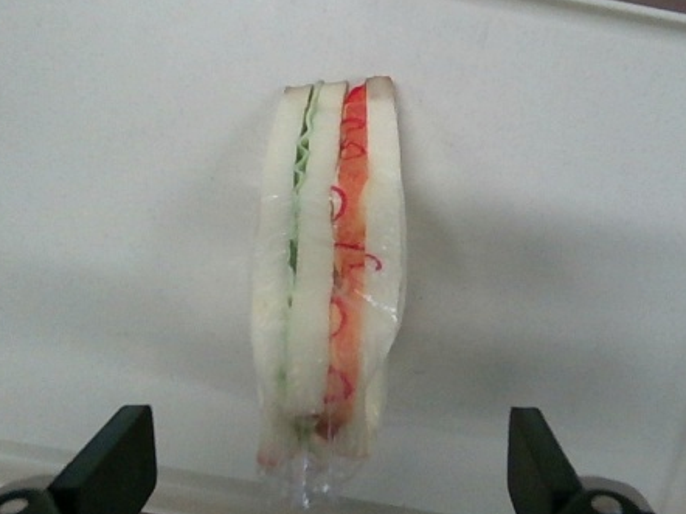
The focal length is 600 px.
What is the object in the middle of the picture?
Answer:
It is a wrapped sandwich.
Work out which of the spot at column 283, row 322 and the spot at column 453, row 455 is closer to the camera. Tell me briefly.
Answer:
Closer: the spot at column 283, row 322
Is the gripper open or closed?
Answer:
The gripper is open.
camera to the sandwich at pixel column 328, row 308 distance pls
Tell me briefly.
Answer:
193 mm, roughly.
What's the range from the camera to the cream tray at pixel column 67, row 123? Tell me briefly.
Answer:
Close to 265 mm.
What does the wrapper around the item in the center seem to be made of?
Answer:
Clear plastic film
